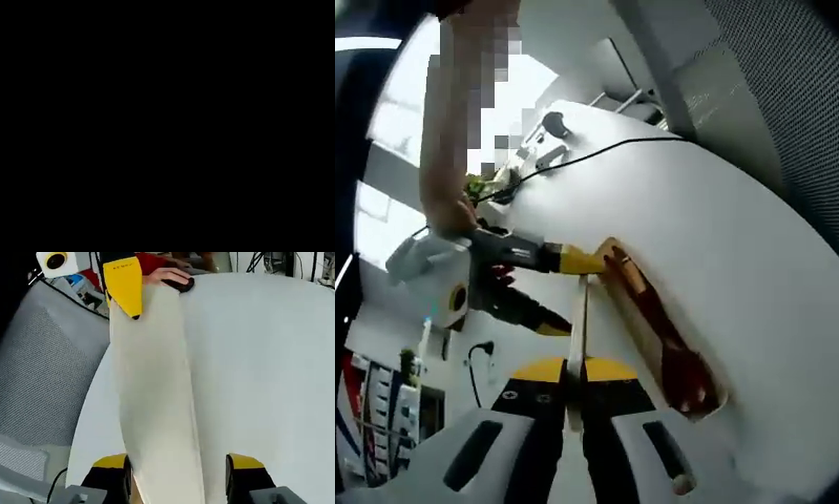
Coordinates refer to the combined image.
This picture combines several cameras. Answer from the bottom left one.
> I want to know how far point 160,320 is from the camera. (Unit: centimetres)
10.7 cm
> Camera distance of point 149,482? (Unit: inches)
3.8 in
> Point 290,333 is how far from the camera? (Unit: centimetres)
16.8 cm
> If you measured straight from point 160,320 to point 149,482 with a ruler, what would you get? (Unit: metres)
0.125 m
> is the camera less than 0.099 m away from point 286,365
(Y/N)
N
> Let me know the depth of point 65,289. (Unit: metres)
0.250 m
